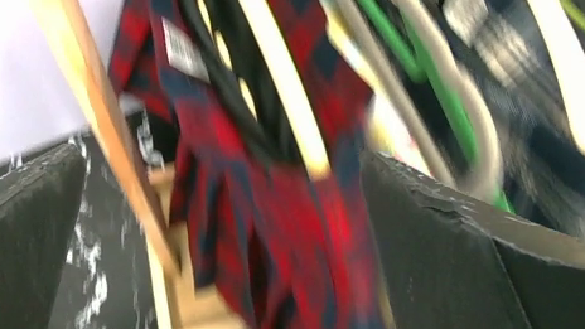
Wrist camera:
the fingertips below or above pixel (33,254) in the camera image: Above
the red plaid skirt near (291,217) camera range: 26.0 cm
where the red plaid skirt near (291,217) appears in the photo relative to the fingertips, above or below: Below
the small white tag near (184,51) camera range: 34.1 cm
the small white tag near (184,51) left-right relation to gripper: Left
